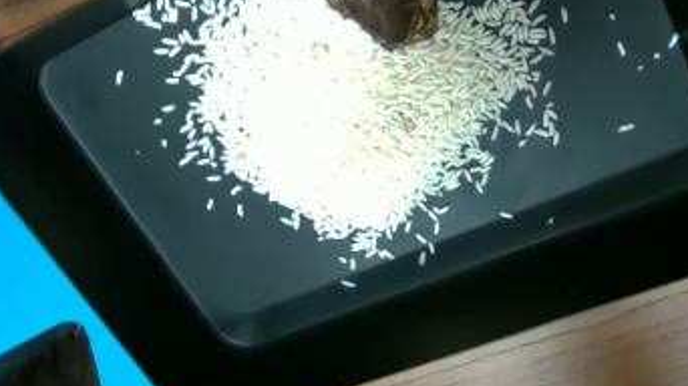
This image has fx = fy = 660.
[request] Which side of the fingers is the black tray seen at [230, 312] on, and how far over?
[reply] 8.7 cm to the left.
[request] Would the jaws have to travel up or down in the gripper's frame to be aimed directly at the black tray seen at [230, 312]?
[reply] Down.
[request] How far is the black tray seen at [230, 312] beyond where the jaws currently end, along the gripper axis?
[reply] About 18.1 cm.
